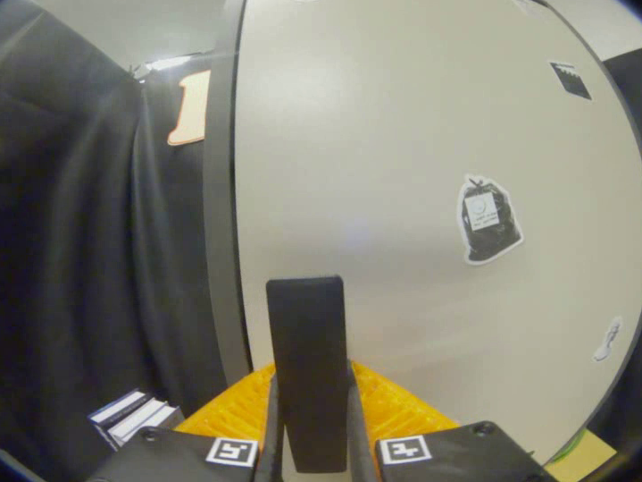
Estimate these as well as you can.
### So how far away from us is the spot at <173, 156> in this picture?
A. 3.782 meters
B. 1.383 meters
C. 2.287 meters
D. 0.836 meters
D

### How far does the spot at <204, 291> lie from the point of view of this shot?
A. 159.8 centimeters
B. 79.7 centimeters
B

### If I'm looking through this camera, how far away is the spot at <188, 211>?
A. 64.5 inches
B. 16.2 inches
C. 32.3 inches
C

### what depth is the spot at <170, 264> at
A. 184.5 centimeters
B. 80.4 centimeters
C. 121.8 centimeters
B

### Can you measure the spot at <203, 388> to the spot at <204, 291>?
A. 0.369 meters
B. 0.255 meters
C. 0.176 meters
A

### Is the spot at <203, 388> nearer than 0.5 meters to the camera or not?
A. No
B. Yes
A

